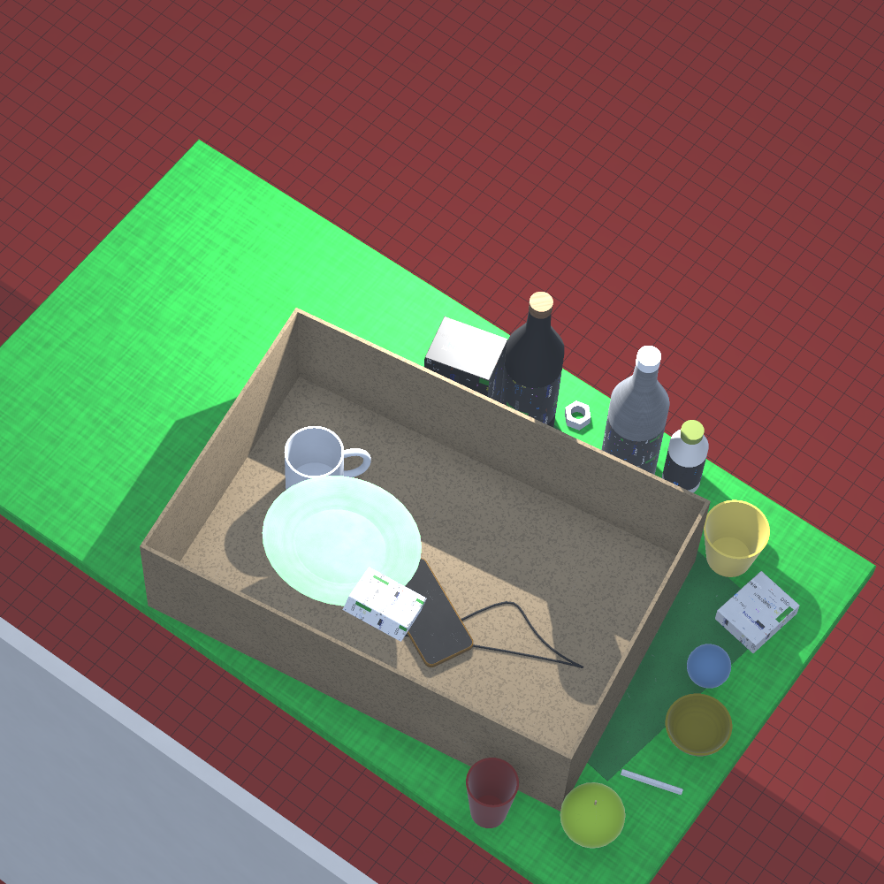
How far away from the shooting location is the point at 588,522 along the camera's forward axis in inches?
140.59

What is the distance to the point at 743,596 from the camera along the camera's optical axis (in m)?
3.499

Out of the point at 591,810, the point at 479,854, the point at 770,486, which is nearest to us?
the point at 591,810

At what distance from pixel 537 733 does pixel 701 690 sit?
22.3 cm

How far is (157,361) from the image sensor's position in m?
3.674

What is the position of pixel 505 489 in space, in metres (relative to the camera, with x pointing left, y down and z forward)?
(-0.084, 0.063, 3.591)

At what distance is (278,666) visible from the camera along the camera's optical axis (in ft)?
11.286

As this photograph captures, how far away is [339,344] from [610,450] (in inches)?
15.02

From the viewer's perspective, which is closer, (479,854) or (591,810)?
(591,810)

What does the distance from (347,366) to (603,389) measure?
101.9 centimetres

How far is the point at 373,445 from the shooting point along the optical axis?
11.867 feet

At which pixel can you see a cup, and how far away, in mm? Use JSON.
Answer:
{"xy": [735, 537], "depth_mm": 3564}

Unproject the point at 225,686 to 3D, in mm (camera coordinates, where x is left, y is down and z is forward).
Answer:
(340, 384, 4223)

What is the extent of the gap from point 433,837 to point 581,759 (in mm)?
834

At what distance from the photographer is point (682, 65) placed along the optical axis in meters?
4.848

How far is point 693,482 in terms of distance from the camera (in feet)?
11.717

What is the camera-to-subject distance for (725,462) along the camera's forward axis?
175.23 inches

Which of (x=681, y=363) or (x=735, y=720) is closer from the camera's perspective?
(x=735, y=720)
